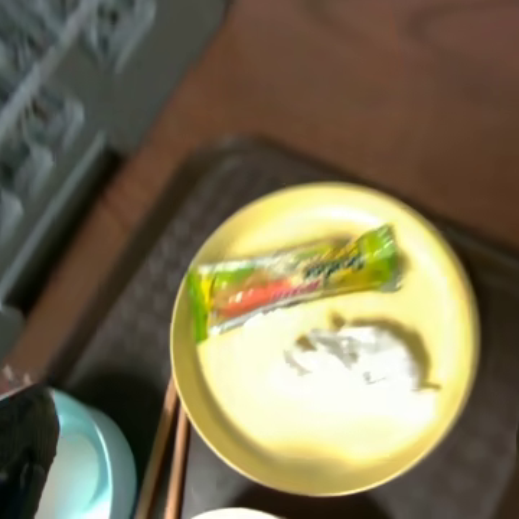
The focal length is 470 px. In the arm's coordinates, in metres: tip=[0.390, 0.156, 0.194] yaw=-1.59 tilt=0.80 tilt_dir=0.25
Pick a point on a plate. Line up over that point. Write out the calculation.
Plate: at (323, 418)
Spot straight below the gripper: (368, 424)
Gap right in the image ≈ -0.027 m
Gap up in the image ≈ 0.002 m
Image right, in the arm's axes = (cos(yaw), sin(yaw)) = (cos(-1.59), sin(-1.59)) = (-0.019, -1.000)
Image up, in the arm's axes = (-sin(yaw), cos(yaw)) = (1.000, -0.019)
Move = gap right × image right + gap up × image up = -0.027 × (-0.019, -1.000) + 0.002 × (1.000, -0.019) = (0.003, 0.027) m
New position = tip + move = (0.390, 0.156) + (0.003, 0.027) = (0.393, 0.183) m
Length of the move = √(0.003² + 0.027²) = 0.027 m
Lined up before the move (within 0.02 m)? 0.027 ≥ 0.02, so no
